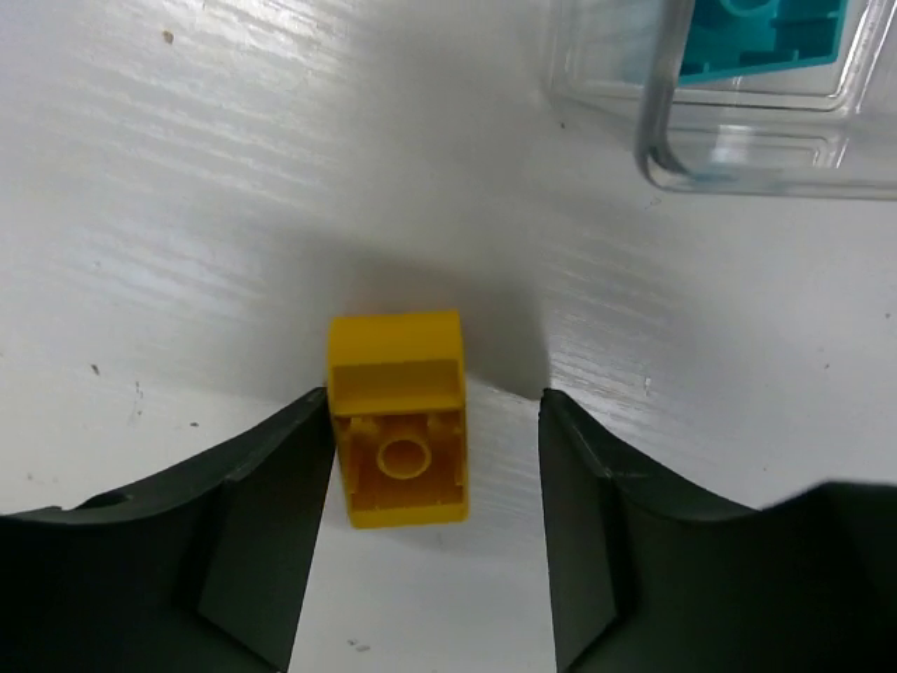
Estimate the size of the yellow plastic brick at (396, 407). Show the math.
Physical size ≈ 5.3 cm
Endpoints: (392, 316), (403, 524)
Apparent size = √((403 - 392)² + (524 - 316)²) = 208 px
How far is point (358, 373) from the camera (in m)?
0.121
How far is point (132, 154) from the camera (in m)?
0.120
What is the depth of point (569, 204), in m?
0.131
